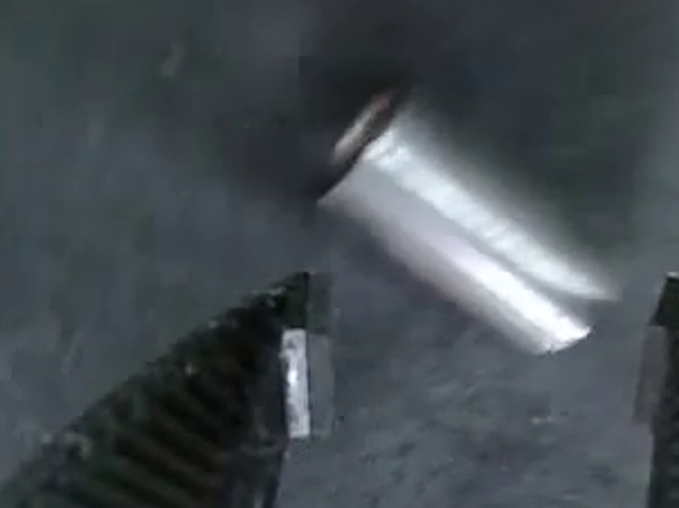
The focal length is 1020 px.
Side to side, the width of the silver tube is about 0.8 inches.
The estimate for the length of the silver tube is 1.7 inches.
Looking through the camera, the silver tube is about 5.1 inches away.
